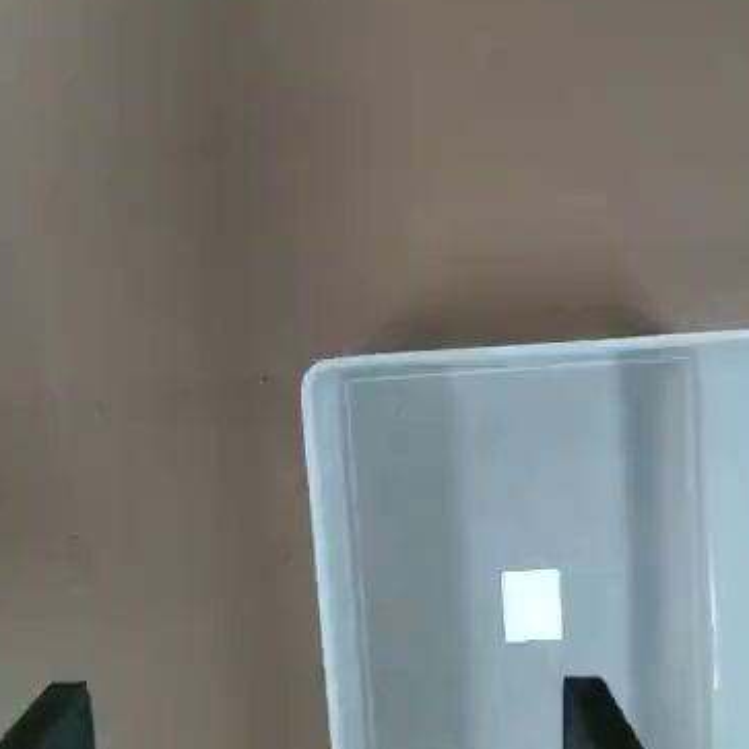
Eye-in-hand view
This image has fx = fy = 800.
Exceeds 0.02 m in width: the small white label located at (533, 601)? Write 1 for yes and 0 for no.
1

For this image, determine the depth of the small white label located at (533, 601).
About 493 mm.

